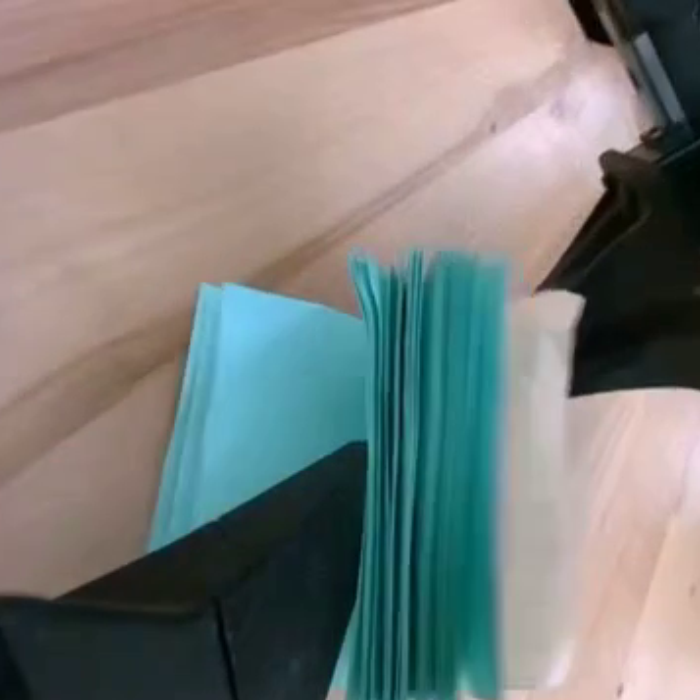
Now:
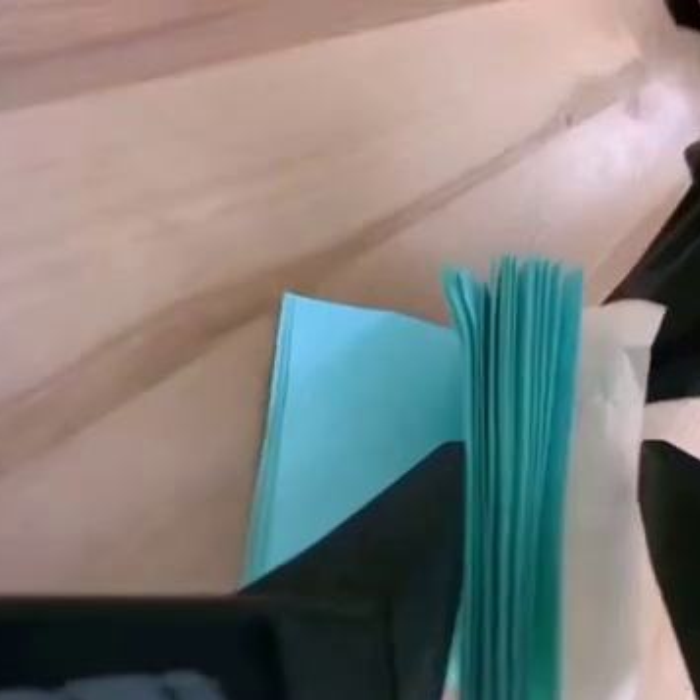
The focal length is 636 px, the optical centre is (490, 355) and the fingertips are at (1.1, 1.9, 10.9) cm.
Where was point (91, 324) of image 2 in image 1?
out of view
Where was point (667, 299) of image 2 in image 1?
[586, 292]
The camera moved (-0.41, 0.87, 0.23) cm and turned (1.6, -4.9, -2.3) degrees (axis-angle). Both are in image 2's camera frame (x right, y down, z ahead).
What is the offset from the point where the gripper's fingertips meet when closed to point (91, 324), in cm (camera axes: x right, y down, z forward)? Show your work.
Same point in image 1: out of view, so can't triangulate
Depth ≈ 10.1 cm
Right of the camera = (x − centre x) × depth ÷ focal length = (91 − 490) × 10.1 ÷ 636 = -6.3 cm
Down from the camera = (y − centre y) × depth ÷ focal length = (324 − 355) × 10.1 ÷ 636 = -0.5 cm
From the fingertips = (right, down, depth) − fingertips = (-6.3, -0.5, 10.1) − (1.1, 1.9, 10.9) = (-7.4, -2.4, -0.8) cm
Between the fingers? no
